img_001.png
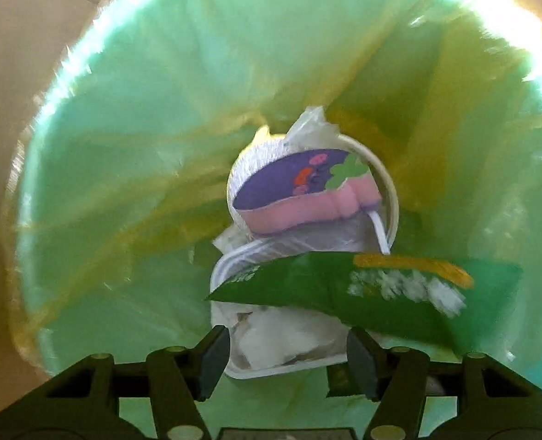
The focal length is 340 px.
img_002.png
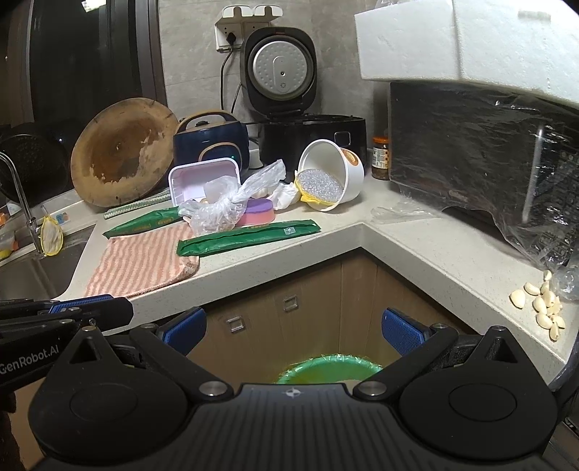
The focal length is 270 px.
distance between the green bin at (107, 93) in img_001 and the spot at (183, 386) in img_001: 0.181 metres
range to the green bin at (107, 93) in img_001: 0.184 metres
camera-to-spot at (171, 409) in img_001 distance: 0.060 metres
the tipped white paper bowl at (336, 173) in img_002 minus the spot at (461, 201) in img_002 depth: 0.134 metres
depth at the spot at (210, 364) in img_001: 0.101 metres
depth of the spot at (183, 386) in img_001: 0.072 metres
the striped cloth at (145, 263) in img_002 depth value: 0.459 metres
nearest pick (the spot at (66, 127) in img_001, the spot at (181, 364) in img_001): The spot at (181, 364) in img_001
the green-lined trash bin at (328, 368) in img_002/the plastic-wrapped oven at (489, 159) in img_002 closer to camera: The plastic-wrapped oven
